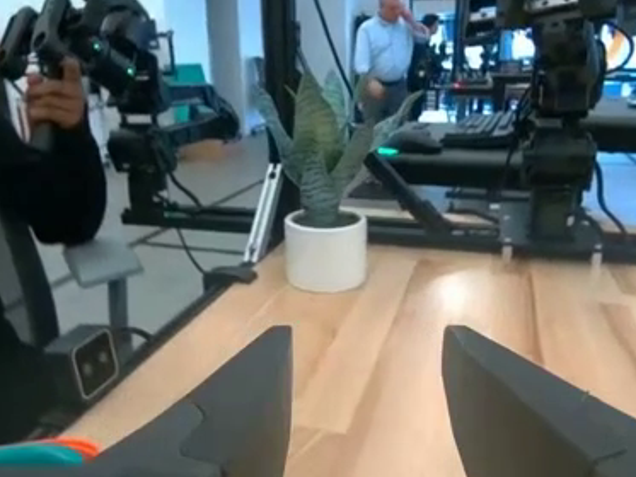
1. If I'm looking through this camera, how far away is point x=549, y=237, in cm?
71.0
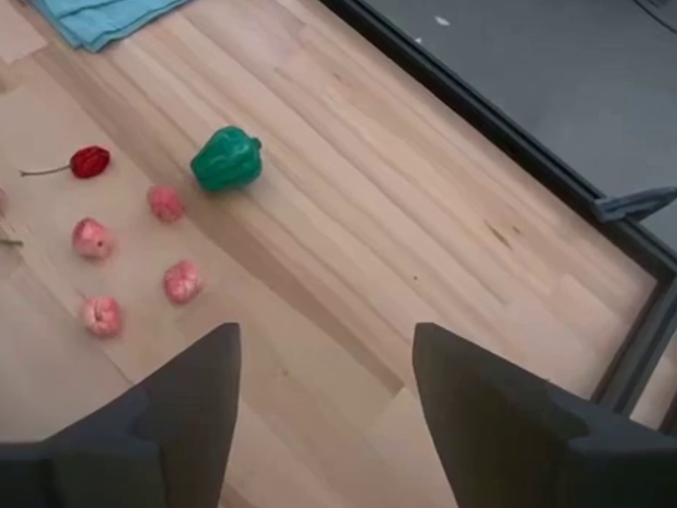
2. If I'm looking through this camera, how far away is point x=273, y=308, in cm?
36.0
